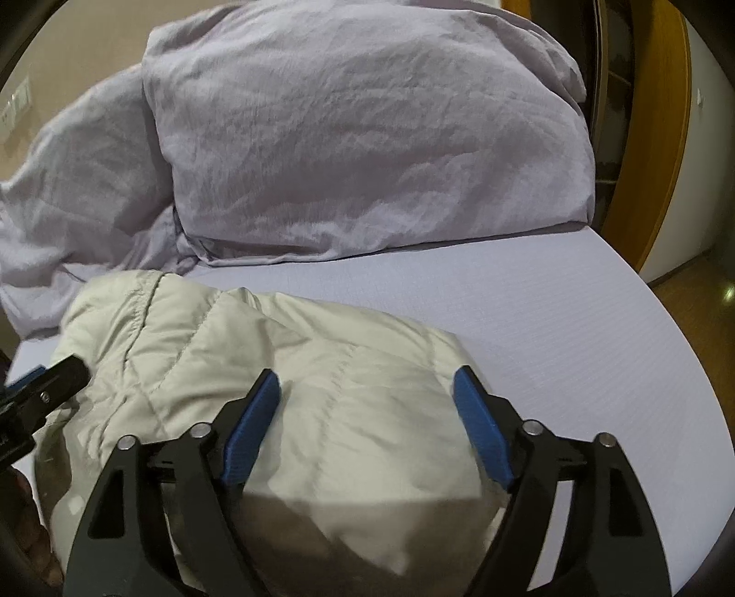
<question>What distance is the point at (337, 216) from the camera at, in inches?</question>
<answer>Around 10.9in.</answer>
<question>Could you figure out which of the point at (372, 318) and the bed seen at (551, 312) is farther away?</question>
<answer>The bed seen at (551, 312).</answer>
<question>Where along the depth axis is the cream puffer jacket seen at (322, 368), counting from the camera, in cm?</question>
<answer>Around 12.4cm.</answer>
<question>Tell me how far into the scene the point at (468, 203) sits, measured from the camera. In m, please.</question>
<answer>Around 0.269m.</answer>
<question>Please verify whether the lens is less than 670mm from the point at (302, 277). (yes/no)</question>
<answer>Yes.</answer>
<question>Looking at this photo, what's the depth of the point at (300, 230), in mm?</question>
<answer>Around 284mm.</answer>
